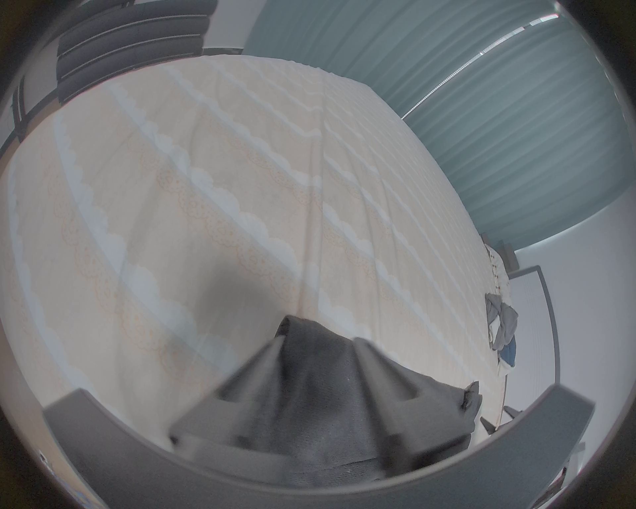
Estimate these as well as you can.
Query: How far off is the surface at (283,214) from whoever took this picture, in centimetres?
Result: Around 13.8 centimetres.
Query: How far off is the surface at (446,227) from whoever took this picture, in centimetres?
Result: Around 41.3 centimetres.
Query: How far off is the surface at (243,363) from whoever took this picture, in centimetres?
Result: Around 8.6 centimetres.
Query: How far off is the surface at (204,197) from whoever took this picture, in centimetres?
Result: Around 10.7 centimetres.
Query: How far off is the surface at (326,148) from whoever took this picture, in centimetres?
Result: Around 21.1 centimetres.
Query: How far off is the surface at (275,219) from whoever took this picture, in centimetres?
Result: Around 13.3 centimetres.
